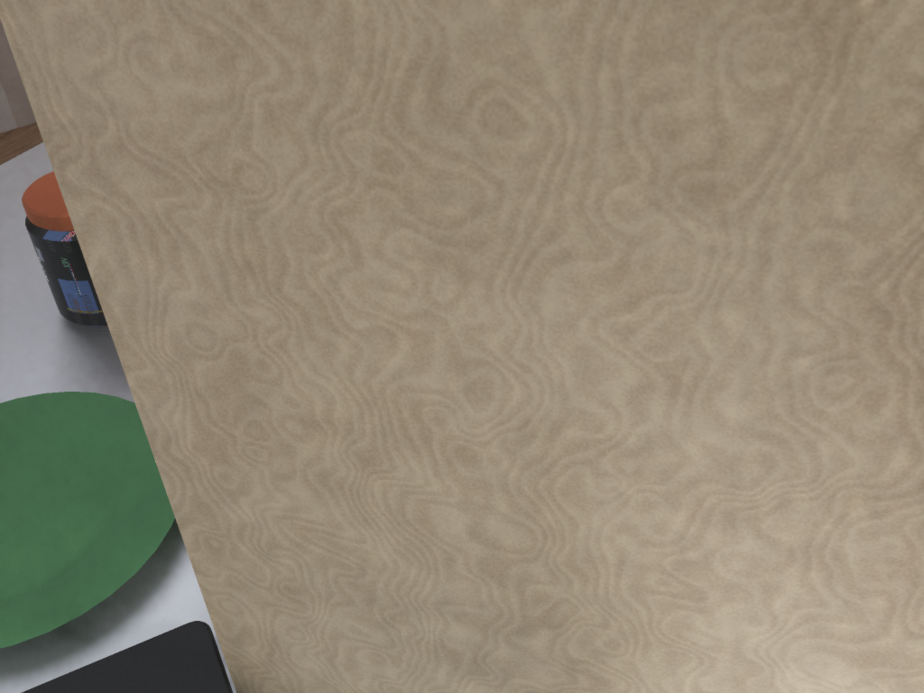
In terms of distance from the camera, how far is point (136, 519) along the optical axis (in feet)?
1.762

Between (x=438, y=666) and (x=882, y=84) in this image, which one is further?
(x=438, y=666)

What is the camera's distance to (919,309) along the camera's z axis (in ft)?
0.687

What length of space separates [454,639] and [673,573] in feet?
0.361

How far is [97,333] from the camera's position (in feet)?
2.270

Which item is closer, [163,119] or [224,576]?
[163,119]

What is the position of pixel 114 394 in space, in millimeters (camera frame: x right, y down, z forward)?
(-252, 35, 638)

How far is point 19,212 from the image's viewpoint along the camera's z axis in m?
0.832

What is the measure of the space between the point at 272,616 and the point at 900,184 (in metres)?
0.317

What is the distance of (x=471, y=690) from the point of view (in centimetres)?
38.8

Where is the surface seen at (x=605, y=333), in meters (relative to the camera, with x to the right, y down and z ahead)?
(0.039, -0.004, 0.241)

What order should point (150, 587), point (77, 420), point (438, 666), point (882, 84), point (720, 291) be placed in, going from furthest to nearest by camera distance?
1. point (77, 420)
2. point (150, 587)
3. point (438, 666)
4. point (720, 291)
5. point (882, 84)

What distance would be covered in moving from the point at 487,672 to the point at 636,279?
217mm

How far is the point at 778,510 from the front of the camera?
264mm

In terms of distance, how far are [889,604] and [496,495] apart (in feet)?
0.419

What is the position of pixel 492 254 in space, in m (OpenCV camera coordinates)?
(0.008, -0.025, 0.236)

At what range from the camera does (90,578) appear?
50.4 cm

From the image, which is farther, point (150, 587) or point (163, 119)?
point (150, 587)

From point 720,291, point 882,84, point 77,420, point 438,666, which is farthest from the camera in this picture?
point 77,420

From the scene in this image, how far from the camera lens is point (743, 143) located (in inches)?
7.73

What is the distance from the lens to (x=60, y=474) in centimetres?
57.5

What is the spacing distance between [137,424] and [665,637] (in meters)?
0.404

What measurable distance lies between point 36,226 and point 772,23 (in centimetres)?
59.9
